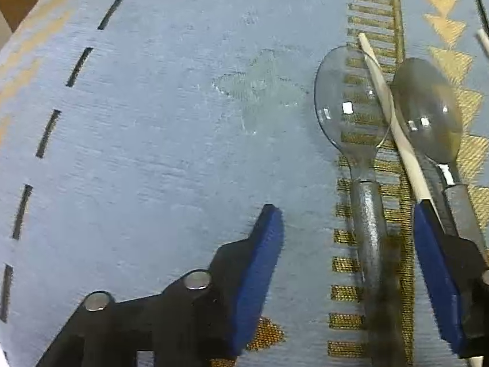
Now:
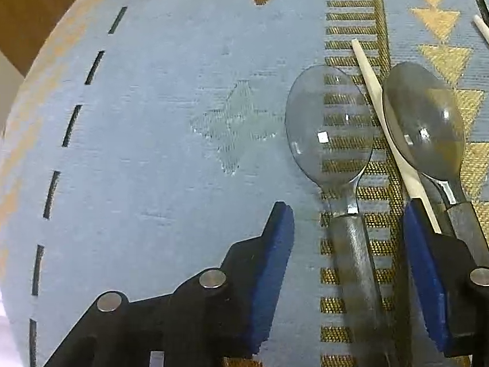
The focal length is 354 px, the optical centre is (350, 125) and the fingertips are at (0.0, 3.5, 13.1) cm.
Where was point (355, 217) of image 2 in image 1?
[370, 184]
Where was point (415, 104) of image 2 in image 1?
[422, 96]
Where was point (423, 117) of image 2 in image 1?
[428, 107]
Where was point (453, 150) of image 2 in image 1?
[453, 140]
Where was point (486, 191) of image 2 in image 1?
[480, 178]
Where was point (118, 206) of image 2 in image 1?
[124, 153]
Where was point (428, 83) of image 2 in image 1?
[435, 80]
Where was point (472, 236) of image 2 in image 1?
[466, 216]
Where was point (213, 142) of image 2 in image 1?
[235, 102]
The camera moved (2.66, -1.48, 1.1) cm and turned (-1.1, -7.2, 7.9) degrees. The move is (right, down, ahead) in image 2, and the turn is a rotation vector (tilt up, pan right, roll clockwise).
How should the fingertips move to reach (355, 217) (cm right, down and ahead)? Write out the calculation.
Same point in image 1: (370, 184)
Lens distortion: small
Corrected for the turn = (370, 184) rotated by (1.1, 7.2, -7.9) degrees = (423, 172)
Disparity in x = 423 - 355 = 68 px
Pixels from centre = 423 - 350 = 73 px
Depth = (focal length * move right - pixels from centre * move ahead) / disparity = (354 * 2.66 - 73 * 1.1) / 68 = (941.64 - 80.3) / 68 = 861.34 / 68 = 12.7 cm
Right of the camera = (x - centre x) * depth / focal length = (355 - 350) * 12.7 / 354 = 0.2 cm
Down from the camera = (y - centre y) * depth / focal length = (217 - 125) * 12.7 / 354 = 3.3 cm
From the fingertips = (right, down, depth) - fingertips = (0.2, 3.3, 12.7) - (0.0, 3.5, 13.1) = (0.2, -0.2, -0.4) cm
Between the fingers? yes
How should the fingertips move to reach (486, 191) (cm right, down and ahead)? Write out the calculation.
Same point in image 1: (480, 178)
Lens distortion: noticeable, but triangulation still works here
Corrected for the turn = (480, 178) rotated by (1.1, 7.2, -7.9) degrees = (539, 151)
Disparity in x = 539 - 486 = 53 px
Pixels from centre = 539 - 350 = 189 px
Depth = (focal length * move right - pixels from centre * move ahead) / disparity = (354 * 2.66 - 189 * 1.1) / 53 = (941.64 - 207.9) / 53 = 733.74 / 53 = 13.8 cm
Right of the camera ~ 5.7 cm
Down from the camera ~ 2.8 cm
From the fingertips = (right, down, depth) - fingertips = (5.7, 2.8, 13.8) - (0.0, 3.5, 13.1) = (5.7, -0.7, 0.7) cm
Between the fingers? no
